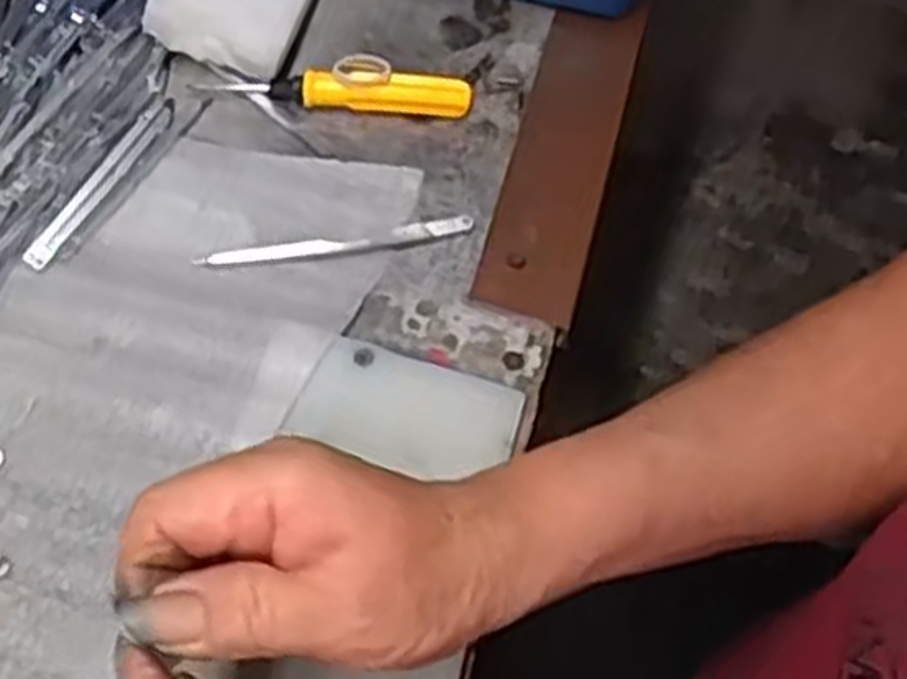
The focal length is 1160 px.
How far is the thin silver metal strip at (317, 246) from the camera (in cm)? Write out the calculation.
Opposite edges: (202, 267), (473, 226)
Actual size parallel to the image plane ≈ 10.7 cm
Size in the image = √((473 - 202)² + (267 - 226)²) = 274 px
Depth = focal length × actual size / size in the image = 1160 × 10.7 / 274 = 45.3 cm
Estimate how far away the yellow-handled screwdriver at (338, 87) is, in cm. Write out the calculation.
Opposite edges: (207, 89), (471, 110)
Actual size parallel to the image plane ≈ 11.2 cm
Size in the image = √((471 - 207)² + (110 - 89)²) = 265 px
Depth = focal length × actual size / size in the image = 1160 × 11.2 / 265 = 49.0 cm
